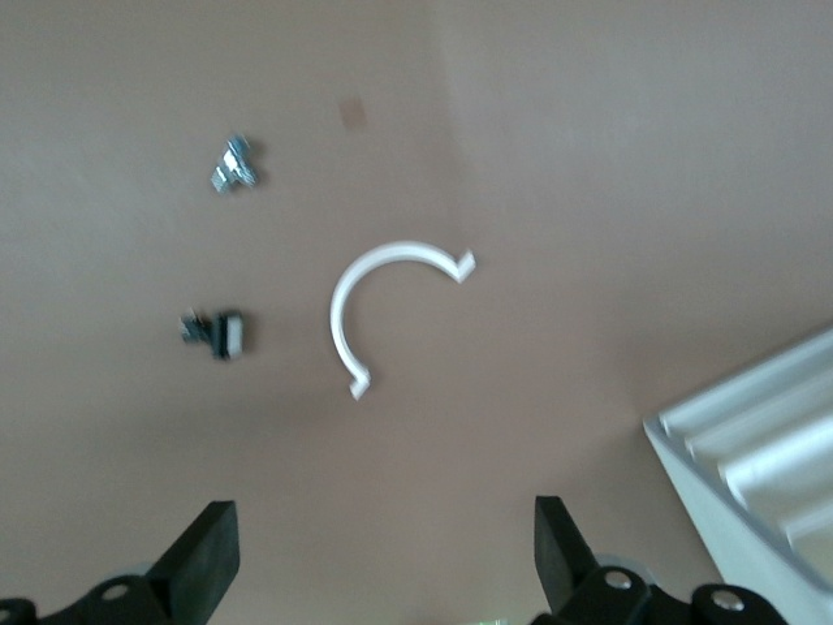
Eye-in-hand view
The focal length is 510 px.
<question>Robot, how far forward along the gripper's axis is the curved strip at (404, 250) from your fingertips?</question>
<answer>14.9 inches more.</answer>
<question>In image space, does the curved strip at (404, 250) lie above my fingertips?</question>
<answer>Yes.</answer>
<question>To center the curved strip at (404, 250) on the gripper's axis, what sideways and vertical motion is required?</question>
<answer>It's 0.3 inches to the left and 4.0 inches up.</answer>
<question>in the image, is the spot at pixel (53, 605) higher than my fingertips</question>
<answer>No.</answer>
